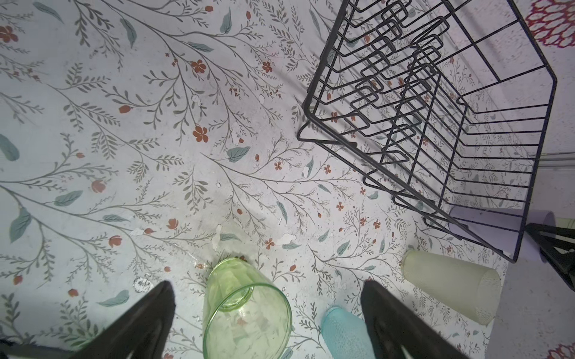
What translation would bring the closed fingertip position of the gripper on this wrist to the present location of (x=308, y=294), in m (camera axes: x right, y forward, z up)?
(0.058, 0.217, -0.119)

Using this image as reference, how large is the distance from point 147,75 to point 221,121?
9.0cm

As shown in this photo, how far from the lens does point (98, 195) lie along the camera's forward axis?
8.20 inches

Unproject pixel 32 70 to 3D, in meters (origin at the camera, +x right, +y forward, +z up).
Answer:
(-0.222, 0.187, 0.094)

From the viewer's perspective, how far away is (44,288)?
0.19m

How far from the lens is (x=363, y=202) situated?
35.2 cm

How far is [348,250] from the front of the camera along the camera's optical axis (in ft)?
1.12

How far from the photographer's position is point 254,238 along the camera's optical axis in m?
0.28

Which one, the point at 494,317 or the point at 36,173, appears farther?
the point at 494,317

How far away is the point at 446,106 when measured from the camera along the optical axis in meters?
0.44

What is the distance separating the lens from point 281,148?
0.29m

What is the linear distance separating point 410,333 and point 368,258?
13.24 inches

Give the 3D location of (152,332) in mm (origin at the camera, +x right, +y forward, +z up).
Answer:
(-46, 78, -56)

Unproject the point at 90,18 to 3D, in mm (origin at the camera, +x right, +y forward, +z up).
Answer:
(-181, 202, 151)

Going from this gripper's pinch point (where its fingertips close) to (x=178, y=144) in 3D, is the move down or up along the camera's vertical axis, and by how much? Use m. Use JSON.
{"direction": "up", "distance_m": 0.087}

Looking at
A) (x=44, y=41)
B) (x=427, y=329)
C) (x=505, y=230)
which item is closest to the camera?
(x=427, y=329)

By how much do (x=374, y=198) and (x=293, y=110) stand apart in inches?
8.31

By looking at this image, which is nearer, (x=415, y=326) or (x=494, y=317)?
(x=415, y=326)

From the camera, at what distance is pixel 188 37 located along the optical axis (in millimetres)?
238

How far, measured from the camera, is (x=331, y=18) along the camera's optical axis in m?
0.32

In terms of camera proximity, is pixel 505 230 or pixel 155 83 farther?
pixel 505 230

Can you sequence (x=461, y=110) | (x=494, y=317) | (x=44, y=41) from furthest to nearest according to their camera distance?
(x=461, y=110), (x=494, y=317), (x=44, y=41)

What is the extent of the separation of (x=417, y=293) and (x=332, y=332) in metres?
0.25

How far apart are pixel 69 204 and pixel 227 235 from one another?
0.16m

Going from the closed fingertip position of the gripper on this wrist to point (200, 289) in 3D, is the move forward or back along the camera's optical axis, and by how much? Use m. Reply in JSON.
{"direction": "forward", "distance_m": 0.156}

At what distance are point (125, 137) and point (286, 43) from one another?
0.778 ft

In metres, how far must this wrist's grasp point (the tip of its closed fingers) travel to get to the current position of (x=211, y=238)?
0.18
